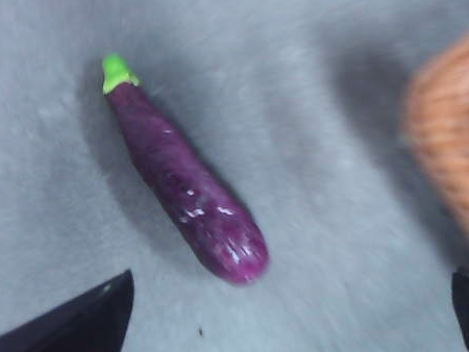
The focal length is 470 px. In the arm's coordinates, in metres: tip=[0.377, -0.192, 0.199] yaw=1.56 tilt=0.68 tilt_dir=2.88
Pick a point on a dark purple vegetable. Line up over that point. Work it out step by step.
Dark purple vegetable: at (220, 230)
Spot straight below the gripper: (240, 313)
Error right in the image: about -0.015 m
Error up in the image: about 0.045 m
Image right, in the arm's axes = (cos(yaw), sin(yaw)) = (cos(1.56), sin(1.56)) = (0.011, 1.000)
Image up, in the arm's axes = (-sin(yaw), cos(yaw)) = (-1.000, 0.011)
Move = error right * image right + error up * image up = -0.015 * (0.011, 1.000) + 0.045 * (-1.000, 0.011) = (-0.045, -0.015) m
Target = tip + move = (0.377, -0.192) + (-0.045, -0.015) = (0.332, -0.207) m
Length of the move = sqrt((-0.045)^2 + (-0.015)^2) = 0.047 m
Lined up already (within 0.02 m)? 0.047 >= 0.02, so no
